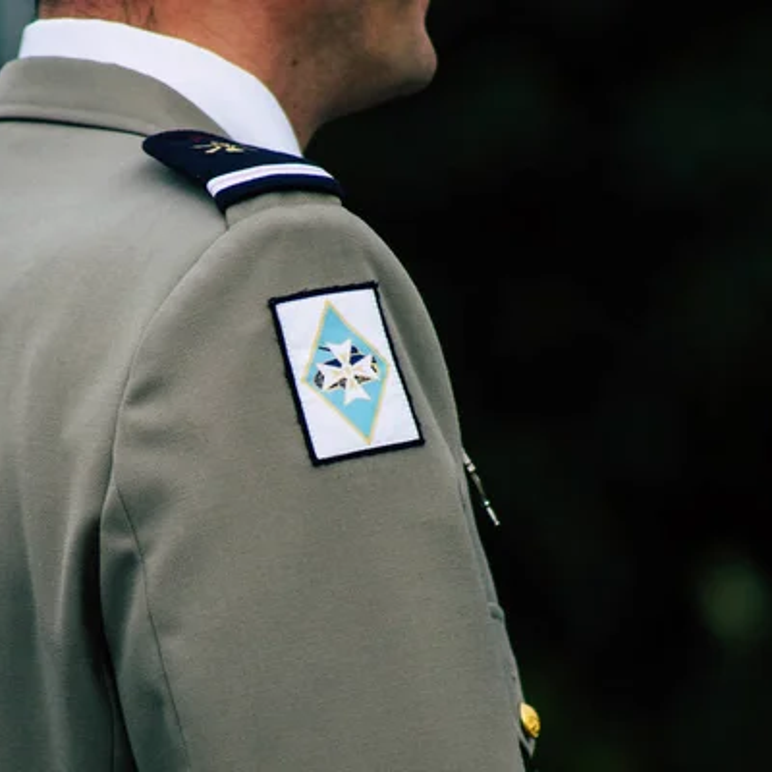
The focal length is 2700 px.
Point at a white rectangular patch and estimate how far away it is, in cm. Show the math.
Location: (344, 373)
Edges: (315, 290), (373, 452)
Apparent size = sqrt((373 - 315)^2 + (452 - 290)^2) = 172 px
Actual size ≈ 7.7 cm
Distance from the camera = focal length * actual size / apparent size = 2700 * 7.7 / 172 = 120.9 cm
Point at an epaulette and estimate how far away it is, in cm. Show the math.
Location: (236, 166)
Edges: (145, 147), (340, 188)
Apparent size = sqrt((340 - 145)^2 + (188 - 147)^2) = 199 px
Actual size ≈ 9.2 cm
Distance from the camera = focal length * actual size / apparent size = 2700 * 9.2 / 199 = 124.8 cm
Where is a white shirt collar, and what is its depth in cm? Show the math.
Location: (174, 72)
Edges: (33, 22), (292, 126)
Apparent size = sqrt((292 - 33)^2 + (126 - 22)^2) = 279 px
Actual size ≈ 14.2 cm
Distance from the camera = focal length * actual size / apparent size = 2700 * 14.2 / 279 = 137.4 cm
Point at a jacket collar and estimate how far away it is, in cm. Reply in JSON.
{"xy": [89, 99], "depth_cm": 137.7}
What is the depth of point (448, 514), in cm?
120.6
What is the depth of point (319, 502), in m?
1.187
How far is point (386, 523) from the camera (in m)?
1.191
